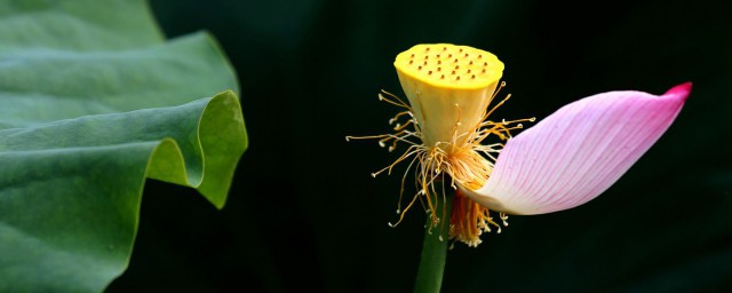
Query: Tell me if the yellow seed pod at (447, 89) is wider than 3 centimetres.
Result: Yes.
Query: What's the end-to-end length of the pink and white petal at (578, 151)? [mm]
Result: Best guess, 85 millimetres.
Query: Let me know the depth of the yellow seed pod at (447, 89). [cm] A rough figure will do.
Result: I'd say 53 centimetres.
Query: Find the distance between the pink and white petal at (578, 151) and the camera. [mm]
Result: It's about 514 millimetres away.
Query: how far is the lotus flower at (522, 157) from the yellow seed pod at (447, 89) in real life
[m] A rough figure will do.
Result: Approximately 0.04 metres.
